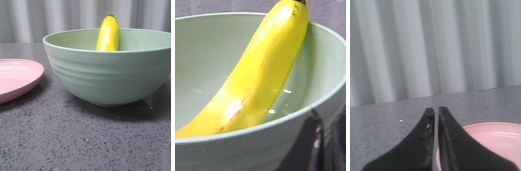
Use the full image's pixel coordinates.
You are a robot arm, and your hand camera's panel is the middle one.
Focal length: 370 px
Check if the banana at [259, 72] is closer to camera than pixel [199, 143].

Nope

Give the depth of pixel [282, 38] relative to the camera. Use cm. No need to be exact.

I'd estimate 30 cm.

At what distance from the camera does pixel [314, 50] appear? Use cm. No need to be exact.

Maybe 32 cm.

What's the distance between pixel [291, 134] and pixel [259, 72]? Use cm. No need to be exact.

It comes to 10 cm.

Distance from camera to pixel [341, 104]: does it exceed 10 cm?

Yep

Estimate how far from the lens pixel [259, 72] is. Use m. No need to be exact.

Roughly 0.30 m from the viewpoint.

